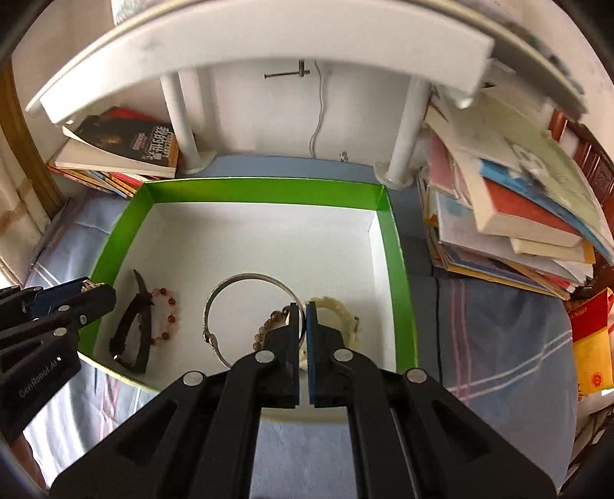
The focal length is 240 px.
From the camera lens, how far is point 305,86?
30.0 centimetres

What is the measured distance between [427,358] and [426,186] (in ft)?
0.823

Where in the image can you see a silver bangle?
[246,303]

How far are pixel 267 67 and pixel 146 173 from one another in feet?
0.789

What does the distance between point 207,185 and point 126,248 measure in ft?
0.379

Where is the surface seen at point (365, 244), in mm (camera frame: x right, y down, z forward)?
(70, -6, 264)

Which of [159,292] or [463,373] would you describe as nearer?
[463,373]

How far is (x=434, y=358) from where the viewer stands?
185 millimetres

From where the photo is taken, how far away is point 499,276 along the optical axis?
0.682ft

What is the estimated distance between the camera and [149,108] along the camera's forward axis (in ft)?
1.055

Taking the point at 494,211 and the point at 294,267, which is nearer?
the point at 494,211

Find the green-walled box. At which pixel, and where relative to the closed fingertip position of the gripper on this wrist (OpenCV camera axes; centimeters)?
(265, 190), offset (-4.0, -9.6, 10.2)

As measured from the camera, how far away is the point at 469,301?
21.0 cm

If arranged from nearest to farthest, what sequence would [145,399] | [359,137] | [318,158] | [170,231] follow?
1. [145,399]
2. [170,231]
3. [359,137]
4. [318,158]

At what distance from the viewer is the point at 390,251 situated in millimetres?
195

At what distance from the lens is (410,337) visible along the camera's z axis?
0.135 metres

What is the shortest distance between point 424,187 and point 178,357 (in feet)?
1.261

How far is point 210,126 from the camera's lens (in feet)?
1.202

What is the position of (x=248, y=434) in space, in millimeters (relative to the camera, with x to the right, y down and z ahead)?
(-14, 46, 45)
